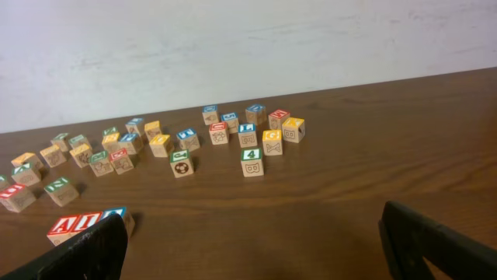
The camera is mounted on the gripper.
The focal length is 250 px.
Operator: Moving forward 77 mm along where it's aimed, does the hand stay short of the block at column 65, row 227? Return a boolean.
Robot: true
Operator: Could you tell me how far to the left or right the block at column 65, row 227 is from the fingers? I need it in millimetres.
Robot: left 222 mm
